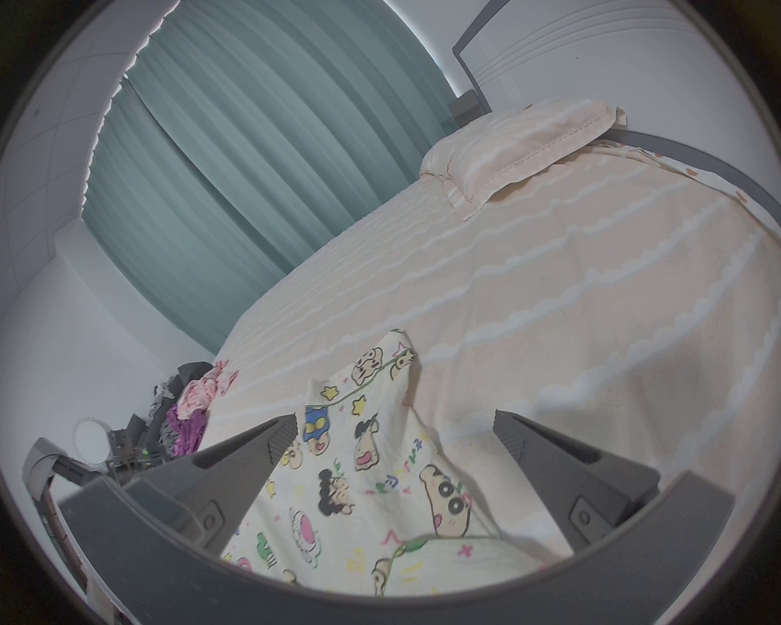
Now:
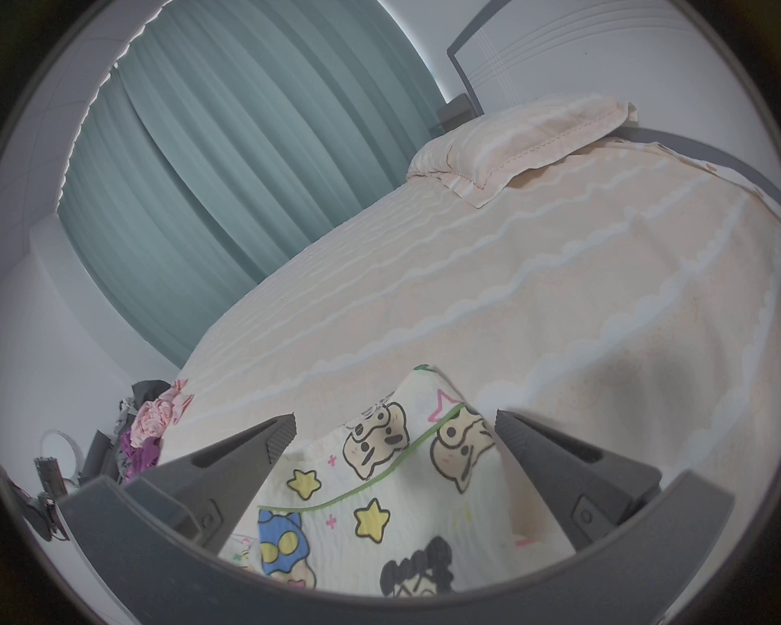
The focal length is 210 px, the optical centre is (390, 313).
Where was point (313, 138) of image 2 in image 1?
[330, 137]
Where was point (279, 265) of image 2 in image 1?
[305, 257]
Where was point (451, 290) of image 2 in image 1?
[430, 290]
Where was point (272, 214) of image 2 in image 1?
[296, 210]
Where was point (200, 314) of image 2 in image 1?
[231, 302]
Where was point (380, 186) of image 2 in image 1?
[395, 180]
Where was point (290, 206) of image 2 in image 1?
[312, 202]
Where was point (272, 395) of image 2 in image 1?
[313, 360]
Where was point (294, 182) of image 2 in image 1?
[315, 180]
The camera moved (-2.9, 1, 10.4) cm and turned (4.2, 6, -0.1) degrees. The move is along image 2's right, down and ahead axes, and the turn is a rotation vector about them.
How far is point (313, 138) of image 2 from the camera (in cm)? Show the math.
Same point in image 1: (330, 137)
Lens distortion: too large to triangulate
Depth ≈ 88.1 cm
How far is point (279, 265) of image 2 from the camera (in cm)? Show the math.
Same point in image 1: (305, 257)
Lens distortion: too large to triangulate
Depth ≈ 125.1 cm
